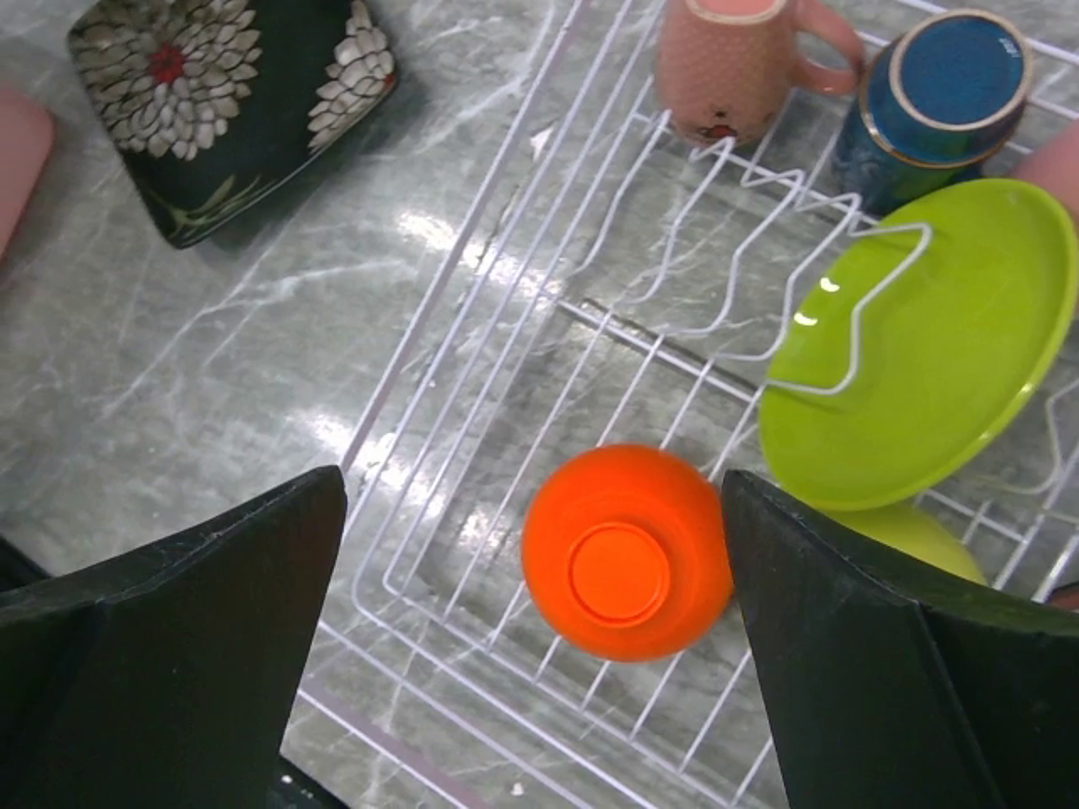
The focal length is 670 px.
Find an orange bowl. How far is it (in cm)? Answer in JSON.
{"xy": [624, 548], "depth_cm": 30.0}
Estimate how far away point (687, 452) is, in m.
0.373
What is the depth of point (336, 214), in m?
0.429
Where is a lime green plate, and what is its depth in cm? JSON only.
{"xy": [965, 332], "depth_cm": 25.1}
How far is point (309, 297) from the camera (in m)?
0.430
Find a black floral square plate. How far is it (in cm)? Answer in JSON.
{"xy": [220, 96], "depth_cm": 44.9}
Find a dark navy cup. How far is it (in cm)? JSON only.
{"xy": [941, 96], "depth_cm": 25.7}
